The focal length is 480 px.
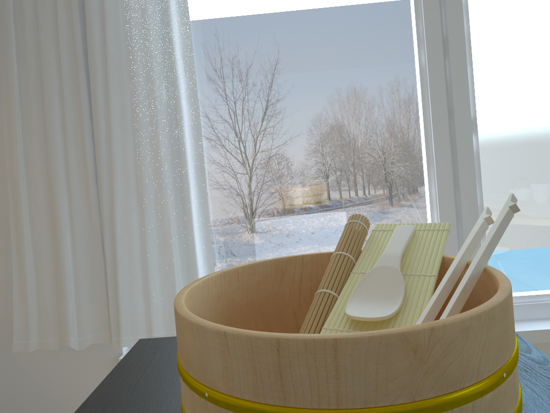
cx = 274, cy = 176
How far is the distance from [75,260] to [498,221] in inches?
62.3

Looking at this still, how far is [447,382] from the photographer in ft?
1.27

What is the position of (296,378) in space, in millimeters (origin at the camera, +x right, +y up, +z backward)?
(17, -163, -383)

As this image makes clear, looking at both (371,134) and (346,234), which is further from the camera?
(371,134)

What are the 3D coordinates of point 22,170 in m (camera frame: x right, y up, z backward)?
(-0.96, 0.02, -1.81)

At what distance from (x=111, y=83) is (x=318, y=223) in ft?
3.15

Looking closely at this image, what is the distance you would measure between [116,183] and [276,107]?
69 cm

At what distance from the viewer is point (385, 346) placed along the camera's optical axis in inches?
14.8

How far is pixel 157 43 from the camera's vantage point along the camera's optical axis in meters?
1.78

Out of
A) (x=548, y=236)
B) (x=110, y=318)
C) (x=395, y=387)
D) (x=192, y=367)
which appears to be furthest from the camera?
(x=548, y=236)

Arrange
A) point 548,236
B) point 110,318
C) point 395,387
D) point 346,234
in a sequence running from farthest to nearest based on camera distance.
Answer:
point 548,236 > point 110,318 > point 346,234 > point 395,387

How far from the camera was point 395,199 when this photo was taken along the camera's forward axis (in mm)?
1913

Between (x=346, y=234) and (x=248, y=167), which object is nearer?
(x=346, y=234)

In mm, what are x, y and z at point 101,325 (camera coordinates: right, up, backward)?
(-652, -559, -1785)

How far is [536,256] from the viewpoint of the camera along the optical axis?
1896 millimetres

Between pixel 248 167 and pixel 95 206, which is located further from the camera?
pixel 248 167

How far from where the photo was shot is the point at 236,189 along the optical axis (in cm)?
194

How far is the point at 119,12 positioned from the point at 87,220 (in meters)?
0.79

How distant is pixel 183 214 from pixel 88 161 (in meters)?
0.41

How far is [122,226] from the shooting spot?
174 centimetres

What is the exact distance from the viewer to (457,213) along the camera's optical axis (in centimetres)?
192

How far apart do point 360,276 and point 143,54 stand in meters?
1.40

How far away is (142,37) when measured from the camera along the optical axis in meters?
1.76
